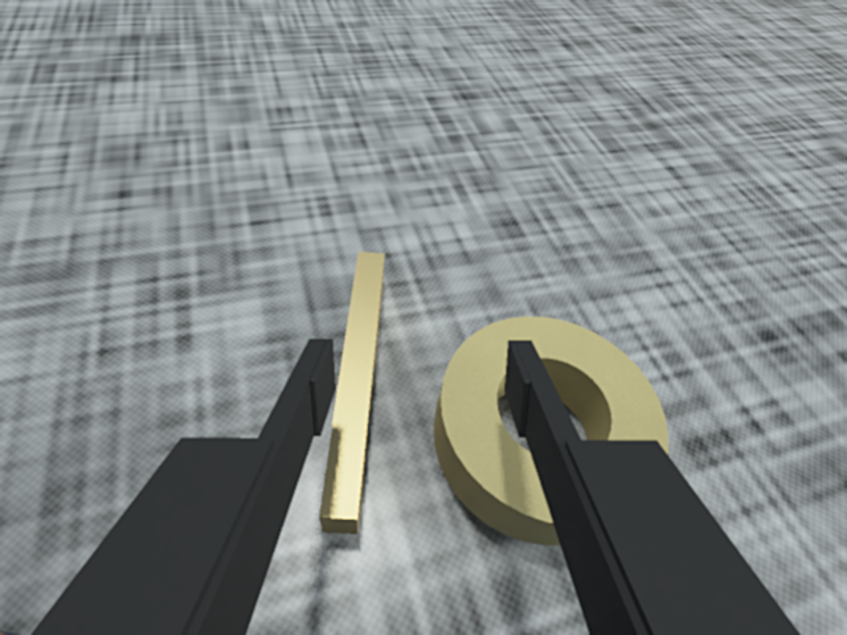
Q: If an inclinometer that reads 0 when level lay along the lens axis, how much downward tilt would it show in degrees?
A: 52
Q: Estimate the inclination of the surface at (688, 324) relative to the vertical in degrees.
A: 90
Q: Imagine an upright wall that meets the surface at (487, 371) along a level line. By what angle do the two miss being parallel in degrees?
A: 90
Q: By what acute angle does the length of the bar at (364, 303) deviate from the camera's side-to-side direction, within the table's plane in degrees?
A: 88
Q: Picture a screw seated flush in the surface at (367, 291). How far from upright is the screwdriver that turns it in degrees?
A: 0
